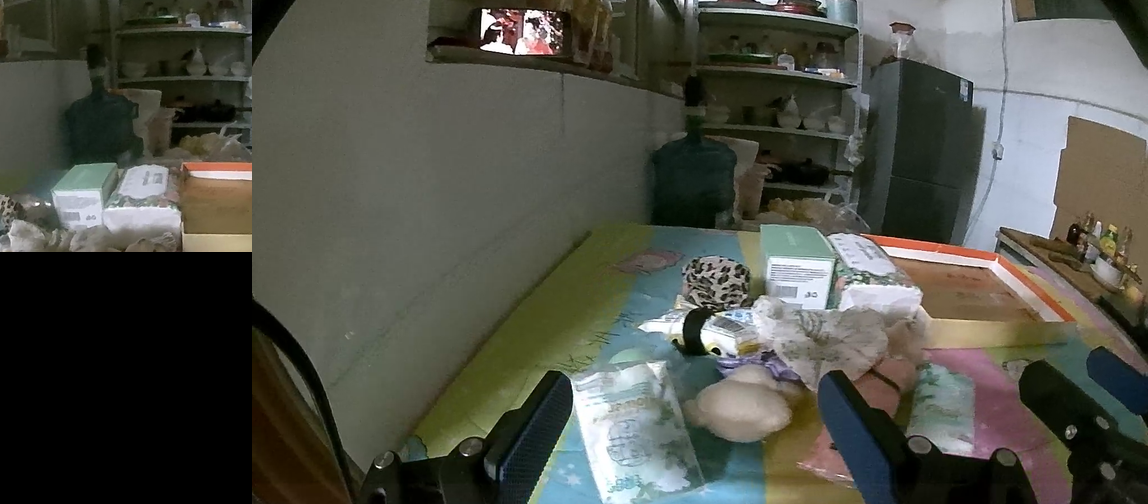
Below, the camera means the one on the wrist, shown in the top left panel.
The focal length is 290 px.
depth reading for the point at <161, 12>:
225 cm
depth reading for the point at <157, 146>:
159 cm
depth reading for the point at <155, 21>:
200 cm
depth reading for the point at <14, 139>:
75 cm
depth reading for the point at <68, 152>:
115 cm
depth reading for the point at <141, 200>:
31 cm
